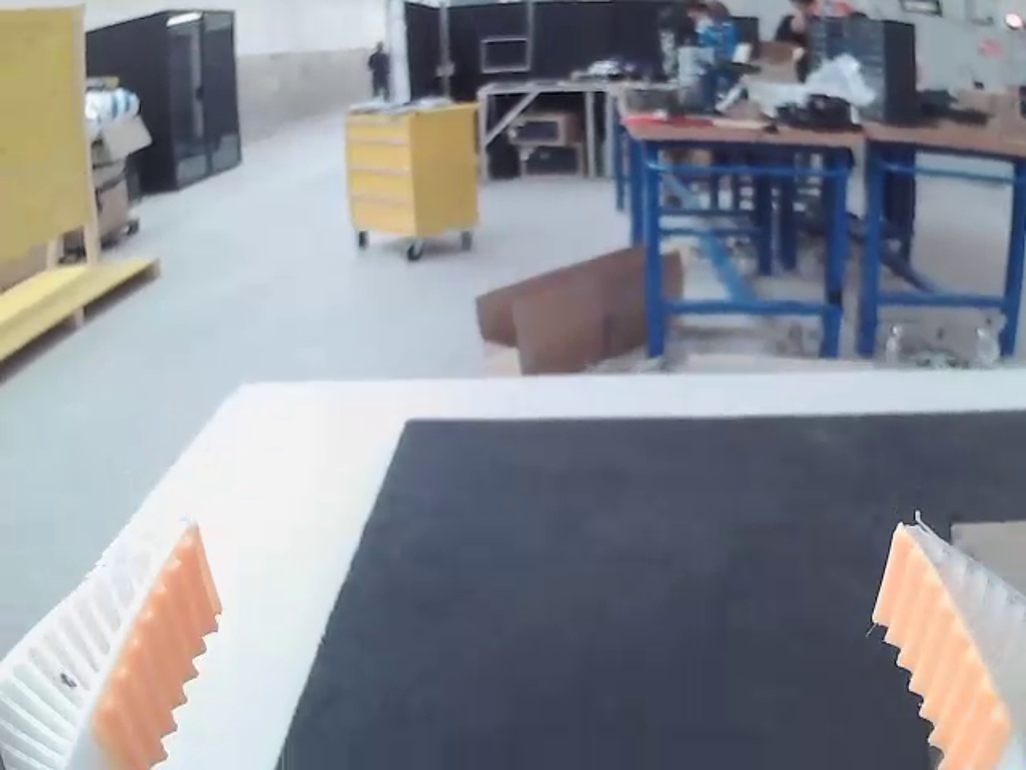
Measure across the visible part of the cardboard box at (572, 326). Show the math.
Real span ≈ 33.9 cm
Edges: (555, 271), (585, 366)
Span in the image = √((585 − 555)² + (366 − 271)²) = 100 px
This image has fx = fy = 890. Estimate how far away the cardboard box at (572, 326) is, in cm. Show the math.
Distance = focal length × real span / span in the image = 890 × 33.9 / 100 = 301.7 cm
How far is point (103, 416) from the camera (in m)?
2.892
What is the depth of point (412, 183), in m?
4.423
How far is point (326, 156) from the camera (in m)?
8.022
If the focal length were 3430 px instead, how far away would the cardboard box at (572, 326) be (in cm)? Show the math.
Distance = focal length × real span / span in the image = 3430 × 33.9 / 100 = 1162.8 cm
